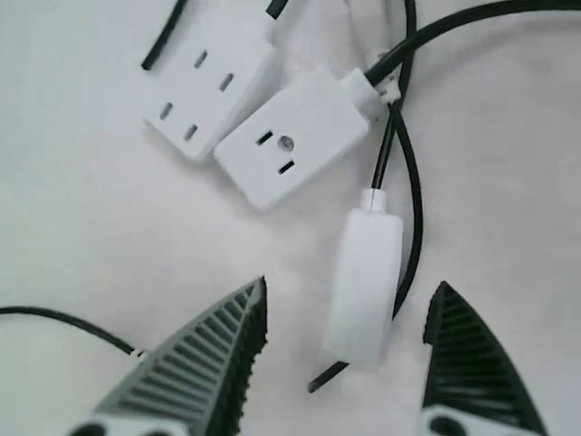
distance camera to the surface at (438,254) ... 15 cm
camera-to-surface at (410,85) distance ... 15 cm
the surface at (508,381) range from camera ... 8 cm
the surface at (187,378) z-depth ... 9 cm
lens-to-surface at (554,359) distance ... 15 cm
